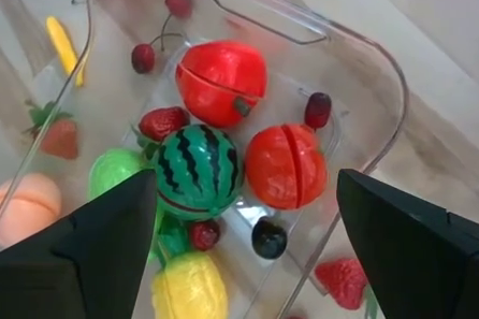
If the image is rotated 180 degrees, which side of the lime-green fruit at [115, 173] does the red tomato at [287, 165] end up on: left or right? -> Left.
If you convert top-origin pixel y to y-up coordinates using y' = height - y, which has the larger y', the lime-green fruit at [115, 173] or the red apple at [220, 83]? -> The red apple.
Relative to the lime-green fruit at [115, 173], is the camera's pointing error a leftward one? -> No.
If you trim the photo inward from its left edge, which gets cut off first, the striped watermelon at [197, 171] or the red tomato at [287, 165]? -> The striped watermelon.
